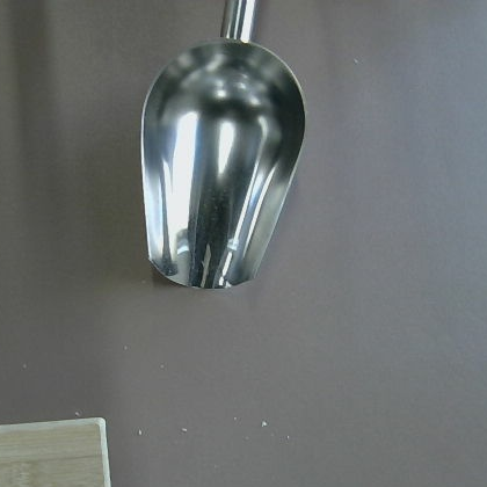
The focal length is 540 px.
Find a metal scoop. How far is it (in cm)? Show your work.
Location: (220, 174)
Edges: (142, 144), (302, 144)
Apparent size = 302 - 142 = 160 px
Physical size ~ 9.5 cm
Distance from the camera = focal length * physical size / apparent size = 540 * 9.5 / 160 = 32.1 cm
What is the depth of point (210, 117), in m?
0.324
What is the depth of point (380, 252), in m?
0.350
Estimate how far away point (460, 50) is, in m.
0.354
